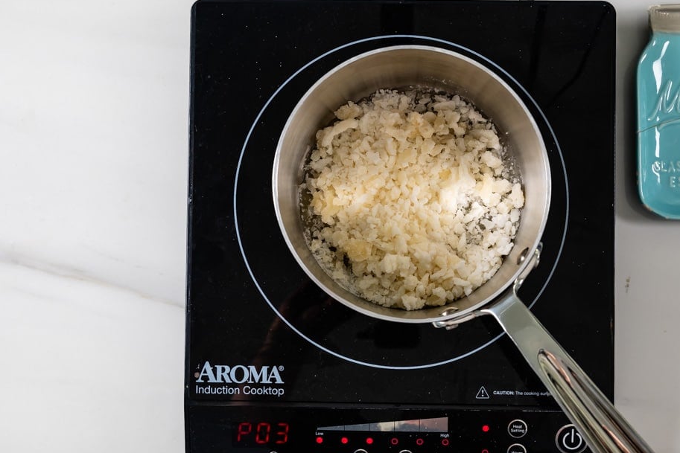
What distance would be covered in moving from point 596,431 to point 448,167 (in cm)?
25

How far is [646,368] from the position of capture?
0.57 meters

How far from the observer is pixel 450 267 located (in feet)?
1.68

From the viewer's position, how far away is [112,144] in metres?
0.63

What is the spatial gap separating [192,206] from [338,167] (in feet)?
0.45

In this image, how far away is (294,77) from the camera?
1.84ft

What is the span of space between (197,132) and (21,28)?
0.78 ft

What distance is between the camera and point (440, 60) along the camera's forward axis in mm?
528

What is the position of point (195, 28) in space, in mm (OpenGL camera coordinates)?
(-133, 184, -570)

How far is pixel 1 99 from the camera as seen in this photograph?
2.10ft

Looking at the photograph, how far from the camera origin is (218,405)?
1.82 ft

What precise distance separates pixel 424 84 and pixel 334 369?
0.92ft

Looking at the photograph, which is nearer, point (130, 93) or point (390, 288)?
point (390, 288)

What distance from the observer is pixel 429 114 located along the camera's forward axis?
0.56m

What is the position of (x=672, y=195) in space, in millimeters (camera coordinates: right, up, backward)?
(311, 29, -546)

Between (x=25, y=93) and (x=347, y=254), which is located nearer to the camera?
(x=347, y=254)

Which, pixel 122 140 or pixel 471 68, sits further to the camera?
pixel 122 140

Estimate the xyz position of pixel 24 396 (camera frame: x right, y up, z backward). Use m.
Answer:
(-0.32, -0.17, -0.63)

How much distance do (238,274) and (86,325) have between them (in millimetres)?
187

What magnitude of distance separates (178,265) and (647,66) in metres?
0.50

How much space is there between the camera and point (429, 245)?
52 centimetres
